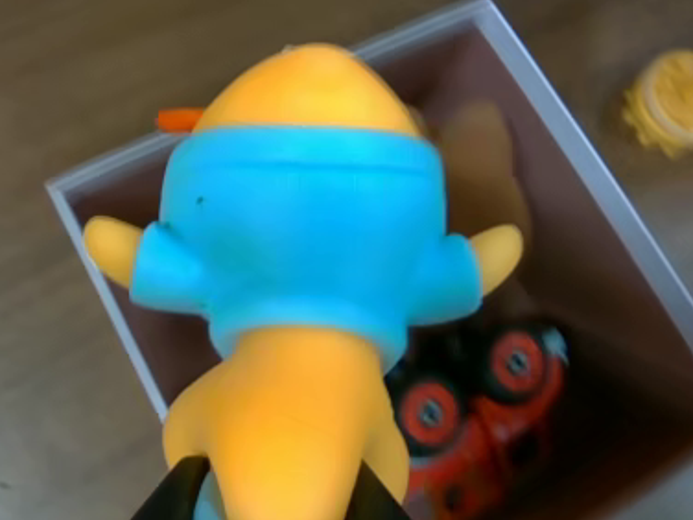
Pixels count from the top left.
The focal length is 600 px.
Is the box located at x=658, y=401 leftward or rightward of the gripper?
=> right
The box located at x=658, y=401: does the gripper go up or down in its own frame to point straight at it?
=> down
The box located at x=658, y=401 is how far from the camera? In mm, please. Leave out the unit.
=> 256
